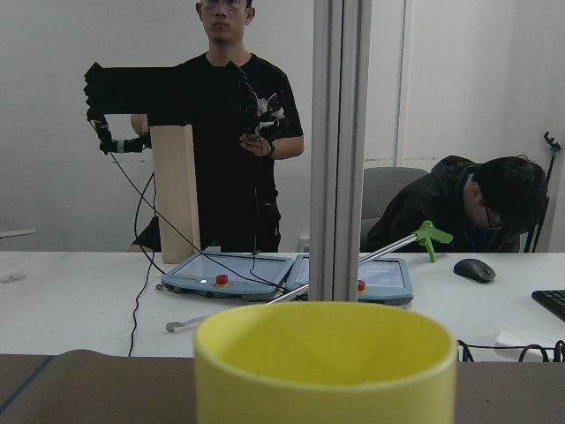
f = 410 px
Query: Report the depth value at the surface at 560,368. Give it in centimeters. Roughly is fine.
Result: 55 centimeters
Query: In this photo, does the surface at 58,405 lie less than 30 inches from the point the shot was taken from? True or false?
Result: true
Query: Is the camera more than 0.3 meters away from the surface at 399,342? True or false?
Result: false
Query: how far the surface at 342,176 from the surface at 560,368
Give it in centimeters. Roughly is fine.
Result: 41 centimeters
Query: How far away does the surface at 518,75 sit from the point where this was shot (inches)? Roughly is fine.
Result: 93 inches
